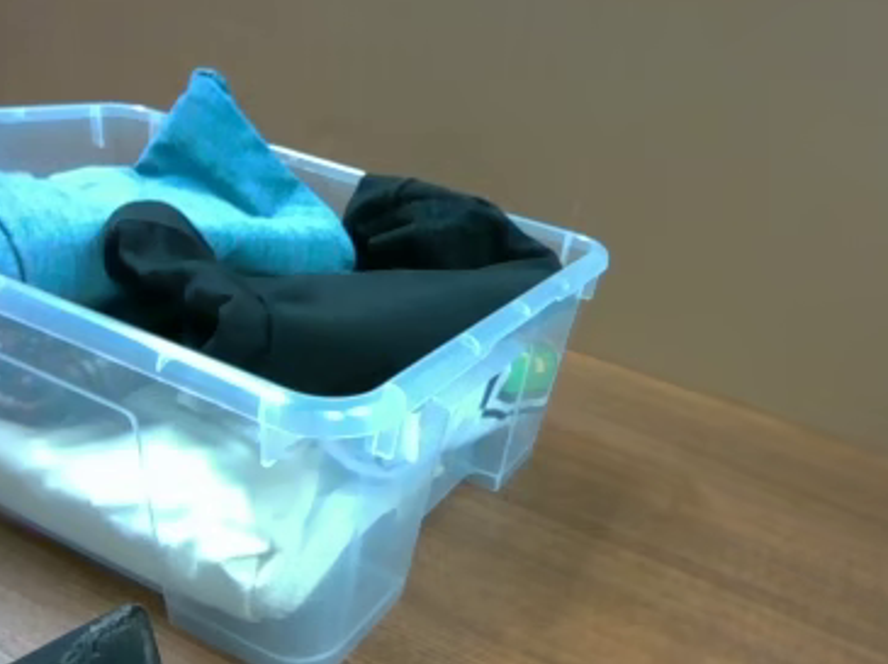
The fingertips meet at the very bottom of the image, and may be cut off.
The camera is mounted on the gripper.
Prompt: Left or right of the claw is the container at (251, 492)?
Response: left

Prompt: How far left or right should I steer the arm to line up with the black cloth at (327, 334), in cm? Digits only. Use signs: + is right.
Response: -9.3

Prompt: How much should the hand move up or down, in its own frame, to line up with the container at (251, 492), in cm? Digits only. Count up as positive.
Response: -9.9

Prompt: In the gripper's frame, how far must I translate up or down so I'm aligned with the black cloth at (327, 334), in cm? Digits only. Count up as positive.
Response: -4.9

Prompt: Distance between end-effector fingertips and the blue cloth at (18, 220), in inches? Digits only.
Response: 13.2

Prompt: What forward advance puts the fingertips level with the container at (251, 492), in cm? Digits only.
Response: 17.8

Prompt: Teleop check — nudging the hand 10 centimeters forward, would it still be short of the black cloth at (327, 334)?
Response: Yes

